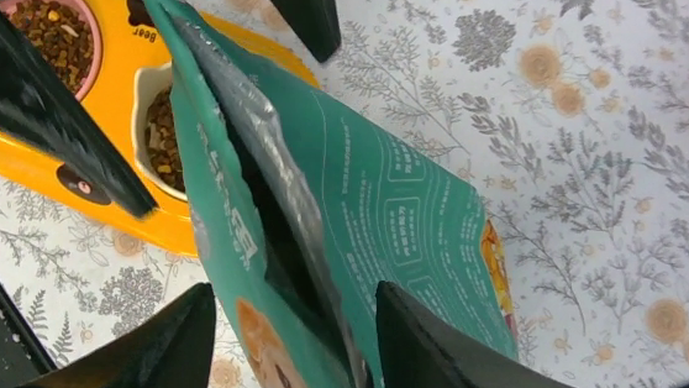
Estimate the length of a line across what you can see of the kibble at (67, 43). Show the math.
Real span ≈ 8.2 cm
Opposite edges: (29, 0), (88, 68)
Apparent span = √((88 − 29)² + (68 − 0)²) = 90 px
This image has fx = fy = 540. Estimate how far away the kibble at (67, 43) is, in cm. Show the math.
Depth = focal length × real span / apparent span = 540 × 8.2 / 90 = 49.2 cm
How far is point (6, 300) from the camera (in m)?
0.48
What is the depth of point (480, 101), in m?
0.50
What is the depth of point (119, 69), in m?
0.45
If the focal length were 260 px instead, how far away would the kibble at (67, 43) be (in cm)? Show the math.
Depth = focal length × real span / apparent span = 260 × 8.2 / 90 = 23.7 cm
